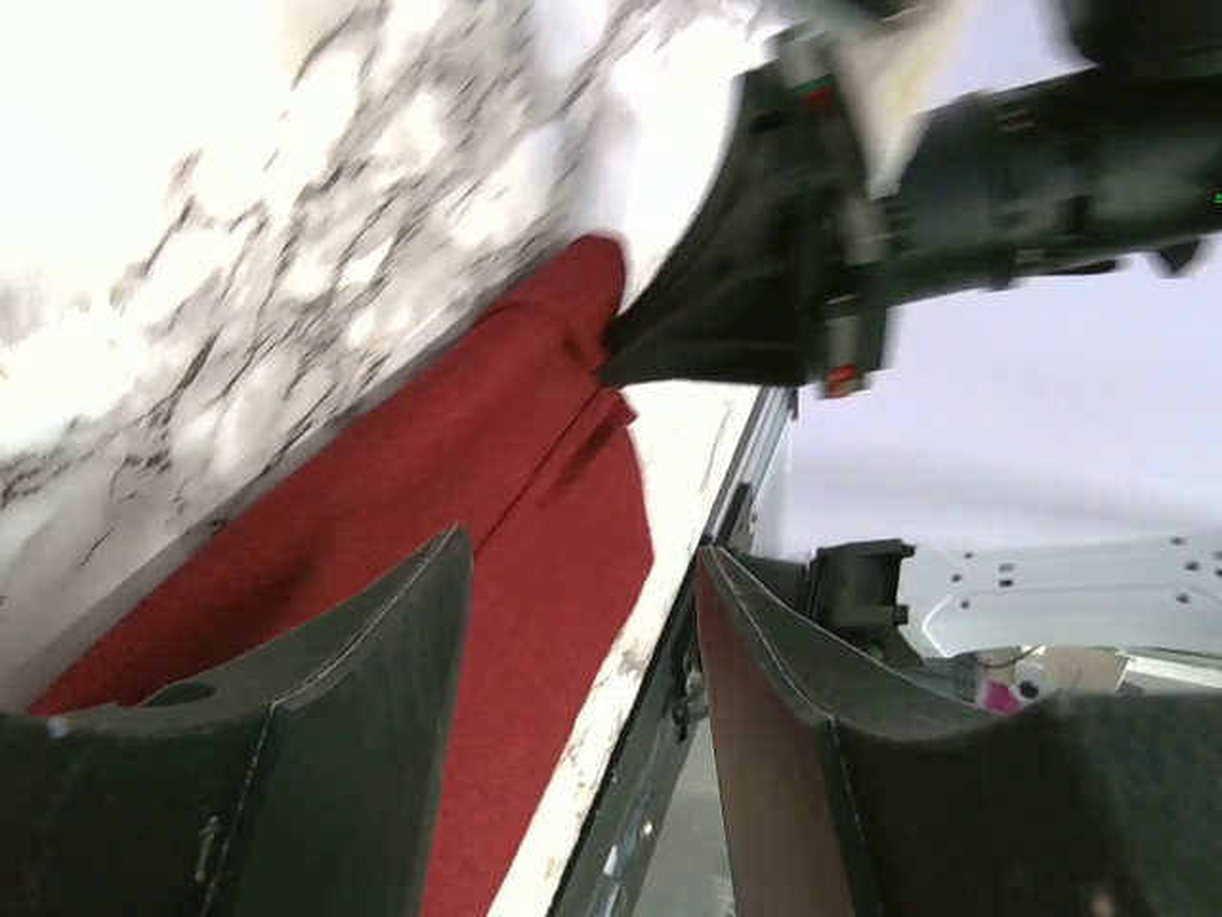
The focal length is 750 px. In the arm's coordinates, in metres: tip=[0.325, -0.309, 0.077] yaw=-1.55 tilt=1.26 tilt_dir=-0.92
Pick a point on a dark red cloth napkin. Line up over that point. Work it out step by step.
Dark red cloth napkin: pixel (503, 444)
Spot straight below the gripper: (351, 525)
Offset right in the image ≈ 0.067 m
Offset up in the image ≈ 0.004 m
Image right, in the arm's axes = (cos(yaw), sin(yaw)) = (cos(-1.55), sin(-1.55)) = (0.021, -1.000)
Image up, in the arm's axes = (-sin(yaw), cos(yaw)) = (1.000, 0.021)
Move = offset right × image right + offset up × image up = 0.067 × (0.021, -1.000) + 0.004 × (1.000, 0.021) = (0.005, -0.067) m
Target = tip + move = (0.325, -0.309) + (0.005, -0.067) = (0.330, -0.376) m
Distance to move = √(0.005² + (-0.067)²) = 0.067 m
Already lined up (within 0.02 m)? 0.067 ≥ 0.02, so no
